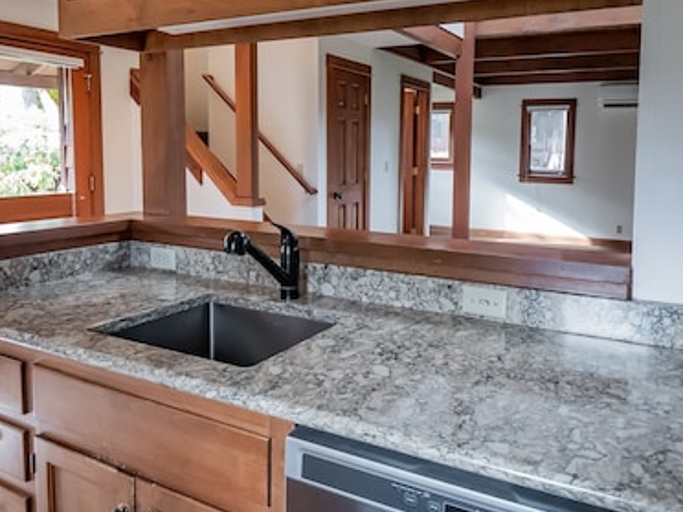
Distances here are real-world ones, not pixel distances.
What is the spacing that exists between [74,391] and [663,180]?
1425mm

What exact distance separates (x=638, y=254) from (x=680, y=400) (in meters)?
0.41

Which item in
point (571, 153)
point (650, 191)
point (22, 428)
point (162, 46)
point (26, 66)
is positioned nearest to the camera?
point (650, 191)

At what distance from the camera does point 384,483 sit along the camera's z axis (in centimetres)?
95

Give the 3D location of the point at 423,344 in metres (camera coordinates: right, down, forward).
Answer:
(0.19, 0.20, 1.33)

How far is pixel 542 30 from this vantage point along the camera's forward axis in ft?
12.3

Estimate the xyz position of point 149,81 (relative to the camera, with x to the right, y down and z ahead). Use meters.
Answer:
(-0.71, -0.66, 2.17)

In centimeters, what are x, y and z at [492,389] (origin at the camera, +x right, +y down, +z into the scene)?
(28, 25, 107)

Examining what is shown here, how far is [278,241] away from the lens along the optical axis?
1851mm

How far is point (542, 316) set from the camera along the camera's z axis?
1414mm

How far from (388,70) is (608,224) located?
13.0 feet

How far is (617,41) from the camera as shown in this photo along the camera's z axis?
4.39 meters

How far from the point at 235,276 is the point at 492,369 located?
3.35 ft

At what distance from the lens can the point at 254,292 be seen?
181 cm

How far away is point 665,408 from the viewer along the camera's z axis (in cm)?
98

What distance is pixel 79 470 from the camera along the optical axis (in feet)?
4.62

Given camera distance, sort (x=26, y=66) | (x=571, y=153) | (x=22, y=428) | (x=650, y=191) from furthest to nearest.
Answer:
(x=571, y=153)
(x=26, y=66)
(x=22, y=428)
(x=650, y=191)

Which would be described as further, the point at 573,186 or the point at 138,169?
the point at 573,186

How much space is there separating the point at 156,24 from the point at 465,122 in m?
3.50

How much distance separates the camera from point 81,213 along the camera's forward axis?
178 inches

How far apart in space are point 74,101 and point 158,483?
3.82 meters

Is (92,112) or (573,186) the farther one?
(573,186)
